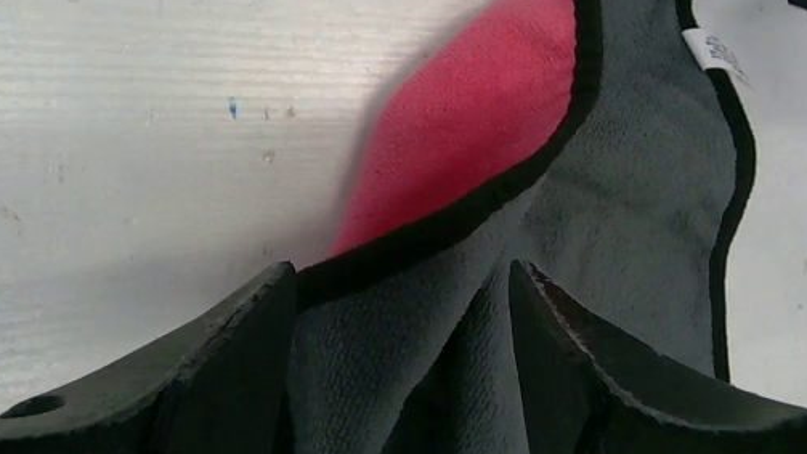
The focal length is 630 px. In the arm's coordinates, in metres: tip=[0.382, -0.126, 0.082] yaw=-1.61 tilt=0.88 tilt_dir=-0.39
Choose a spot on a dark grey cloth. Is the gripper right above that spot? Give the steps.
Dark grey cloth: pixel (655, 191)
Spot straight below the gripper: (369, 250)
Gap right in the image: about 0.133 m
Gap up in the image: about 0.010 m
Image right, in the arm's axes = (cos(yaw), sin(yaw)) = (cos(-1.61), sin(-1.61)) = (-0.039, -0.999)
Image up, in the arm's axes = (-sin(yaw), cos(yaw)) = (0.999, -0.039)
Move = gap right * image right + gap up * image up = 0.133 * (-0.039, -0.999) + 0.010 * (0.999, -0.039) = (0.005, -0.133) m
New position = tip + move = (0.382, -0.126) + (0.005, -0.133) = (0.387, -0.259) m
Length of the move = sqrt(0.005^2 + (-0.133)^2) = 0.133 m
Lined up (within 0.02 m)? 0.133 >= 0.02, so no
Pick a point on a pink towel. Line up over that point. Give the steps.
Pink towel: pixel (486, 103)
Spot straight below the gripper: (369, 250)
Gap right in the image: about 0.046 m
Gap up in the image: about 0.043 m
Image right, in the arm's axes = (cos(yaw), sin(yaw)) = (cos(-1.61), sin(-1.61)) = (-0.039, -0.999)
Image up, in the arm's axes = (-sin(yaw), cos(yaw)) = (0.999, -0.039)
Move = gap right * image right + gap up * image up = 0.046 * (-0.039, -0.999) + 0.043 * (0.999, -0.039) = (0.041, -0.048) m
New position = tip + move = (0.382, -0.126) + (0.041, -0.048) = (0.423, -0.174) m
Length of the move = sqrt(0.041^2 + (-0.048)^2) = 0.063 m
Lined up to begin with (within 0.02 m)? 0.063 >= 0.02, so no
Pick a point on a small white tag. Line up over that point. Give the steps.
Small white tag: pixel (708, 48)
Spot straight below the gripper: (369, 250)
Gap right in the image: about 0.158 m
Gap up in the image: about 0.070 m
Image right, in the arm's axes = (cos(yaw), sin(yaw)) = (cos(-1.61), sin(-1.61)) = (-0.039, -0.999)
Image up, in the arm's axes = (-sin(yaw), cos(yaw)) = (0.999, -0.039)
Move = gap right * image right + gap up * image up = 0.158 * (-0.039, -0.999) + 0.070 * (0.999, -0.039) = (0.064, -0.161) m
New position = tip + move = (0.382, -0.126) + (0.064, -0.161) = (0.446, -0.287) m
Length of the move = sqrt(0.064^2 + (-0.161)^2) = 0.173 m
Lined up to begin with (within 0.02 m)? 0.173 >= 0.02, so no
